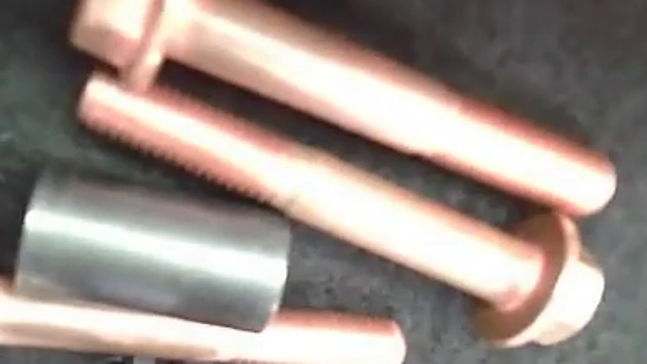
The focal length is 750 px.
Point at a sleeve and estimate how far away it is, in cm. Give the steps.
Location: (153, 253)
Edges: (23, 231), (287, 275)
Apparent size = sqrt((287 - 23)^2 + (275 - 231)^2) = 268 px
True size ≈ 3.9 cm
Depth = focal length * true size / apparent size = 750 * 3.9 / 268 = 10.9 cm
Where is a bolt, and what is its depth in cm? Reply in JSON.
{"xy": [152, 333], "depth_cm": 12.0}
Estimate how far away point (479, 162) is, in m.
0.11
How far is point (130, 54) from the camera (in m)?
0.10
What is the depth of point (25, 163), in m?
0.12
